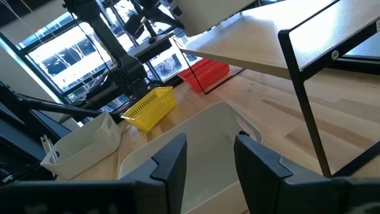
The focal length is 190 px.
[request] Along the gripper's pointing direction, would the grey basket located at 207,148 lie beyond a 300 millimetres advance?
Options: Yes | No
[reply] No
